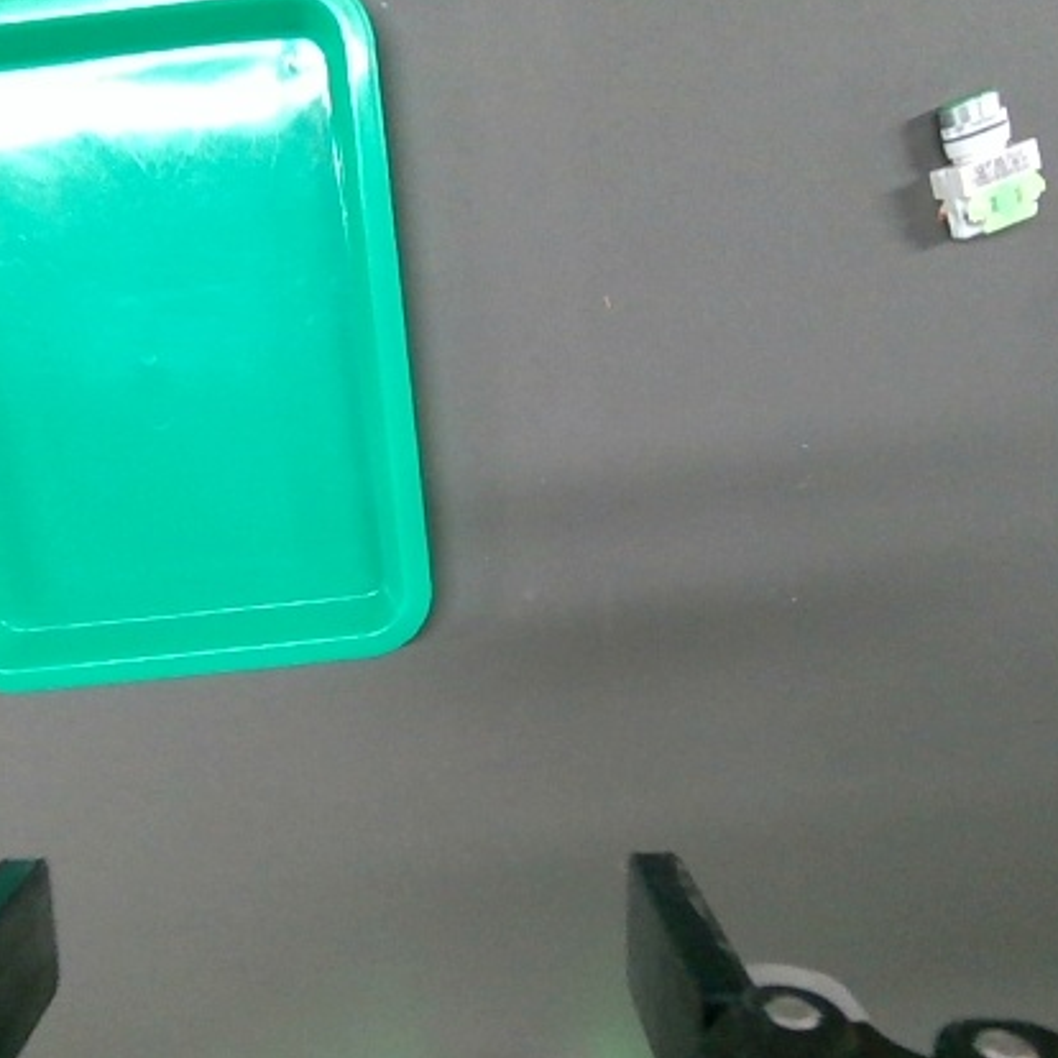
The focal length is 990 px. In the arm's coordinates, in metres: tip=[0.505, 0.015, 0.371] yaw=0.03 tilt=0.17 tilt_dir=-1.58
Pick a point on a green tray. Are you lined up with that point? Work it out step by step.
Green tray: at (106, 198)
Where the gripper would land: (390, 489)
Offset right in the picture ≈ -0.138 m
Offset up in the picture ≈ 0.147 m
Picture right, in the arm's axes = (cos(yaw), sin(yaw)) = (cos(0.03), sin(0.03)) = (1.000, 0.030)
Picture up, in the arm's axes = (-sin(yaw), cos(yaw)) = (-0.030, 1.000)
Move = offset right × picture right + offset up × picture up = -0.138 × (1.000, 0.030) + 0.147 × (-0.030, 1.000) = (-0.142, 0.143) m
New position = tip + move = (0.505, 0.015) + (-0.142, 0.143) = (0.363, 0.158) m
Distance to move = √((-0.142)² + 0.143²) = 0.202 m
Lined up (within 0.02 m)? 0.202 ≥ 0.02, so no
